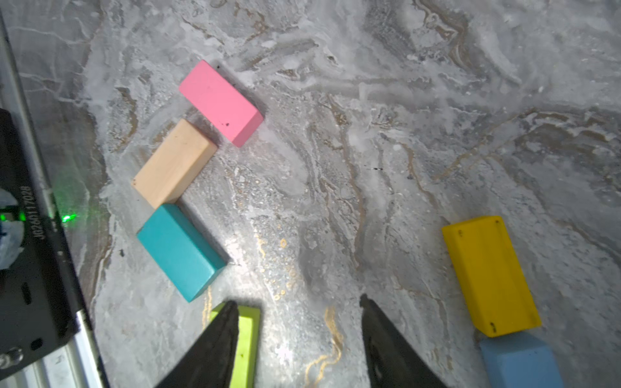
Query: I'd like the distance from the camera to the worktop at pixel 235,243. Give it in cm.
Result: 16 centimetres
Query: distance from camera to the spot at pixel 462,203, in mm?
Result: 143 millimetres
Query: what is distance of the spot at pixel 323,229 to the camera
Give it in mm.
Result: 150 millimetres
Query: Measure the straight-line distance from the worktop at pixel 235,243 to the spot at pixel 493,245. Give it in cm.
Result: 16 centimetres
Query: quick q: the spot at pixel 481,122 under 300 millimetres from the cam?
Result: yes
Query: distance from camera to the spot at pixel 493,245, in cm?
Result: 13 centimetres
